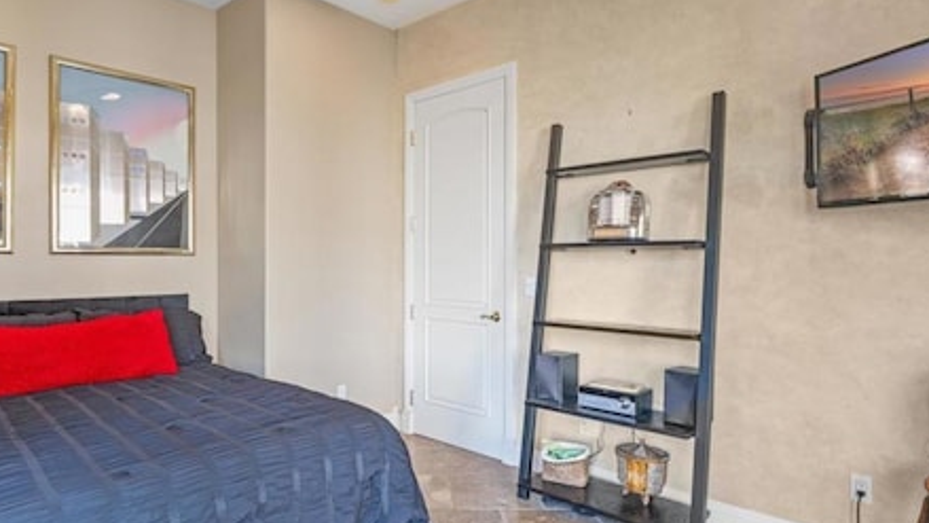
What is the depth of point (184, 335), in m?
3.318
